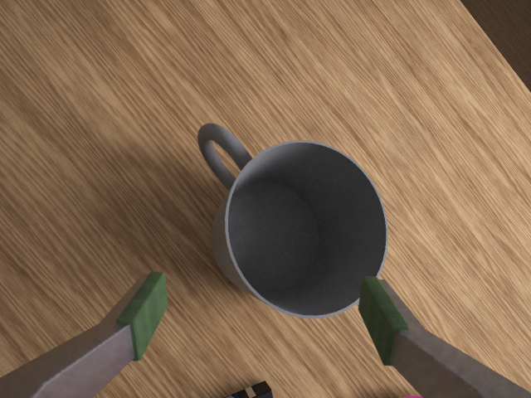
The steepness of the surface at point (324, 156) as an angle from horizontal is 89 degrees.
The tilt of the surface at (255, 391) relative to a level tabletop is 89 degrees.
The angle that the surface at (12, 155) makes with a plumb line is 90 degrees.
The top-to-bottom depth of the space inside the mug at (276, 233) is 3 inches.
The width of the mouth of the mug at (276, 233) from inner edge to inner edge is 4 inches.
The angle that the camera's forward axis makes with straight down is 21 degrees.
